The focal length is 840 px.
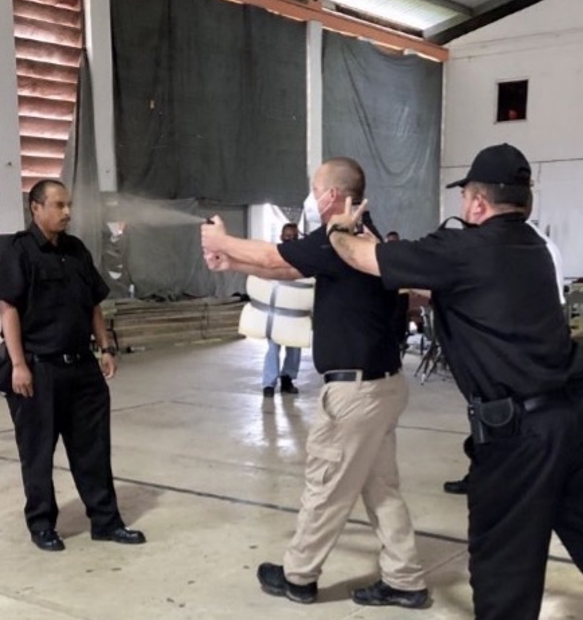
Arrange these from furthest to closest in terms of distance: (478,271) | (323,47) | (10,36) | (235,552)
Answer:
(323,47), (10,36), (235,552), (478,271)

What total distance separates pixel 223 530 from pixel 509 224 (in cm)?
218

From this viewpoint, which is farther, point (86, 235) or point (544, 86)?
point (544, 86)

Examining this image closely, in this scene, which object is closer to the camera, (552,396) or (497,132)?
(552,396)

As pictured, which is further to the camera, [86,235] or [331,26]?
[331,26]

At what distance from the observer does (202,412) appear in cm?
688

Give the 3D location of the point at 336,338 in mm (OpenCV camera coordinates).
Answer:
(152, 100, 2880)

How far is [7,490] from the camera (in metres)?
4.53

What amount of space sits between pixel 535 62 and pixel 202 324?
9.57m

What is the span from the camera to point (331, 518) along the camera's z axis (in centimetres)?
292

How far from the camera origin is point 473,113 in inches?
726

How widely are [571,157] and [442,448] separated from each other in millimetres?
12942

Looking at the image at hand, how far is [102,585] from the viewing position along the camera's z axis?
322 cm

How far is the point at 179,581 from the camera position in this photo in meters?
3.28

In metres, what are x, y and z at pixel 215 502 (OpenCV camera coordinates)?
(-0.40, 1.01, 4.36)

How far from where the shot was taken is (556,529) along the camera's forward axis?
8.09 feet

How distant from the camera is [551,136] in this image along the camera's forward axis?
1733 centimetres

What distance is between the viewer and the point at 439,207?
18780mm

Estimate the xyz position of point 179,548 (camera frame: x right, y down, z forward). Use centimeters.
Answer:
(-50, 106, 366)

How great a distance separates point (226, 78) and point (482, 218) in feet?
38.0

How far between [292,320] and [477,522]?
3058 mm

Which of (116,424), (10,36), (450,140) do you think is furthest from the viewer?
(450,140)

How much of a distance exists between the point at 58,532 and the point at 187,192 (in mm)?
9444
